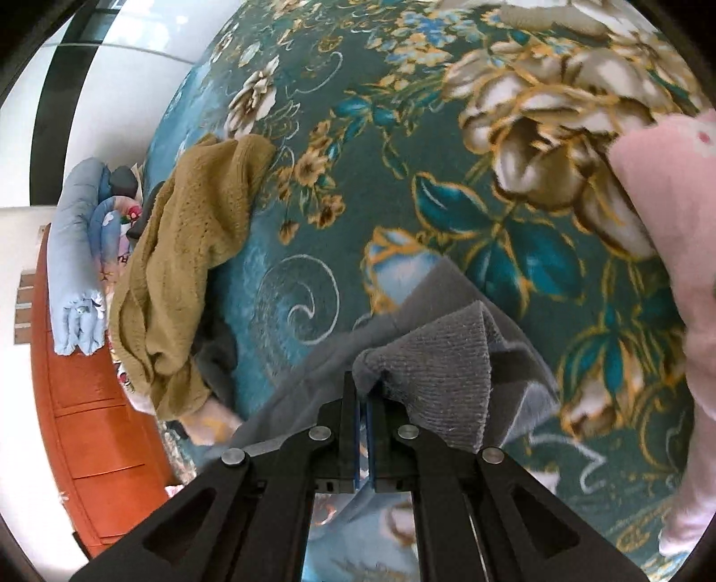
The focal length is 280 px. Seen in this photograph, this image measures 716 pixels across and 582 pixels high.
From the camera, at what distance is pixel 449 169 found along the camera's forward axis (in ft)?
0.517

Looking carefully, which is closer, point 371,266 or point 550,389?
point 550,389

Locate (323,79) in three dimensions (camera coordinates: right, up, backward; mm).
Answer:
(-36, 246, -220)

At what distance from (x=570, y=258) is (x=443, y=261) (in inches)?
3.09

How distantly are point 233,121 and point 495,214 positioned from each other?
1.388ft

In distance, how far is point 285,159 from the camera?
25.8 centimetres

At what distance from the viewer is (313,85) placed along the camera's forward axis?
229 mm

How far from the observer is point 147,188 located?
2.583 feet

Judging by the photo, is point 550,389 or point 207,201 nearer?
point 550,389

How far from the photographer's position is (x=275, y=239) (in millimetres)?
272

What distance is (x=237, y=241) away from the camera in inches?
11.42

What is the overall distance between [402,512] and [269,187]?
13.83 inches

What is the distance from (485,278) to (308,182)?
0.180 meters

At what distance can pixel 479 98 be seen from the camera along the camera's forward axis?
0.135 metres

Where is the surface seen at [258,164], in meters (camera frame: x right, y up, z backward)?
(-0.110, 0.161, -0.268)

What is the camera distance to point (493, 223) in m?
0.145

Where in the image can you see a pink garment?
[671, 215]

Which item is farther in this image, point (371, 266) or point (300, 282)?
point (300, 282)

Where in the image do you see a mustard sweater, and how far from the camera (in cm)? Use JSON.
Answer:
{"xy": [188, 250], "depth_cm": 25.9}
